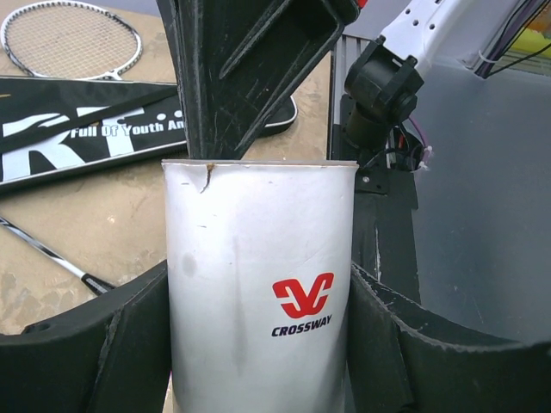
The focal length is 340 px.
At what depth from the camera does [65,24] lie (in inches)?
23.00

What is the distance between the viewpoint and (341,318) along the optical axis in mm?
107

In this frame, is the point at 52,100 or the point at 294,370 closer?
the point at 294,370

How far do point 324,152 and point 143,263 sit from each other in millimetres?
294

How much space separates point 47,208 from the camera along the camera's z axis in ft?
1.29

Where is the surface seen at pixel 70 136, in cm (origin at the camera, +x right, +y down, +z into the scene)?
(-26.6, -9.2, 41.9)

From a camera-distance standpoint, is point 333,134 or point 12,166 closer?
point 12,166

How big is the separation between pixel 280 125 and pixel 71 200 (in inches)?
11.41

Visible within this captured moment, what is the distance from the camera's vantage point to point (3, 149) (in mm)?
398

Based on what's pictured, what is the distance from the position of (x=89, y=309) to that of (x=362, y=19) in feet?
2.38

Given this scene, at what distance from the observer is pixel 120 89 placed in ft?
1.58

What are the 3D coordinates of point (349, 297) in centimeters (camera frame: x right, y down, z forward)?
(2.3, 3.0, 11.5)

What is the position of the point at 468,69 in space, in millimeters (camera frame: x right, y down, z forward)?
(381, -285, 674)

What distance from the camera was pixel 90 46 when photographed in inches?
22.02

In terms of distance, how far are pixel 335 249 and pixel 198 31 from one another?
0.283ft

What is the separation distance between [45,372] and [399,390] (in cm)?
6.8

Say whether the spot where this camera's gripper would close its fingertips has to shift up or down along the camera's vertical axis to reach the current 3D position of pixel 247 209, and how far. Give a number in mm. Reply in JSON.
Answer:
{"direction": "up", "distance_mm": 24}

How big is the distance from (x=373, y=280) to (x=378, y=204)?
0.36 meters

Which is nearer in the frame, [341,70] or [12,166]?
[12,166]

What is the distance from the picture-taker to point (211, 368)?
9.6 cm

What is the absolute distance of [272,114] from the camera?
13.4 cm

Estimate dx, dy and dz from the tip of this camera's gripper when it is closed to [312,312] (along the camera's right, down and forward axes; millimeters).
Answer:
(17, 5, -52)

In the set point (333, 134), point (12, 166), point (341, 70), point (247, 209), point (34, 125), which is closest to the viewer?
point (247, 209)

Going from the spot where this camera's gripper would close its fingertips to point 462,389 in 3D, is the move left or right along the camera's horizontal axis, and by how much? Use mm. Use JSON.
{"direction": "right", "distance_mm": 37}

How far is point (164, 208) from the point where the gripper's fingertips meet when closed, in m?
0.30

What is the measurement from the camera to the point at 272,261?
0.292ft

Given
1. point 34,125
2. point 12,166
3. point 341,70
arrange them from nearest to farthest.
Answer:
point 12,166 → point 34,125 → point 341,70
